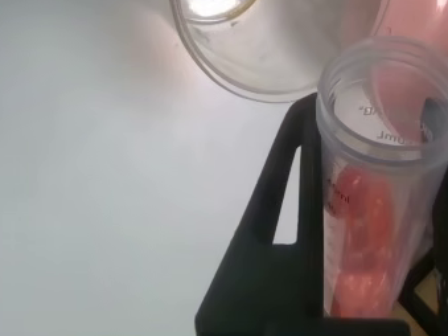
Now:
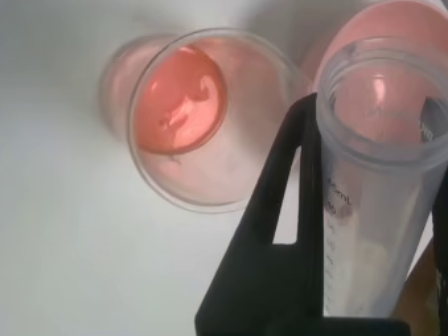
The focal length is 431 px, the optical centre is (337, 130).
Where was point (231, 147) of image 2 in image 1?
[266, 34]
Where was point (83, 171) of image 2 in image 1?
[92, 24]
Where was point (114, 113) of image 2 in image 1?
out of view
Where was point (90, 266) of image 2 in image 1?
[89, 136]
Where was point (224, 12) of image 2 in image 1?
out of view
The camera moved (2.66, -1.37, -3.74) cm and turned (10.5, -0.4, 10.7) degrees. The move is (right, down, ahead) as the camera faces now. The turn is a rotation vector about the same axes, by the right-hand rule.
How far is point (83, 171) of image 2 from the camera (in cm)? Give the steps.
In image 1: (92, 24)
Lens distortion: small
Without the rotation = (92, 24) rotated by (-10.5, 0.4, -10.7) degrees = (92, 150)
Shift in y = 150 - 171 = -21 px
Pixels from centre = 150 - 130 = 20 px
Depth = (focal length * move down - pixels from centre * move ahead) / shift = (431 * (-1.37) - 20 * (-3.74)) / (-21) = (-590.47 - (-74.8)) / (-21) = -515.67 / (-21) = 24.6 cm
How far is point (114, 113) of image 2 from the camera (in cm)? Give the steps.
In image 1: out of view, so can't triangulate
Depth by eye ≈ 25.0 cm
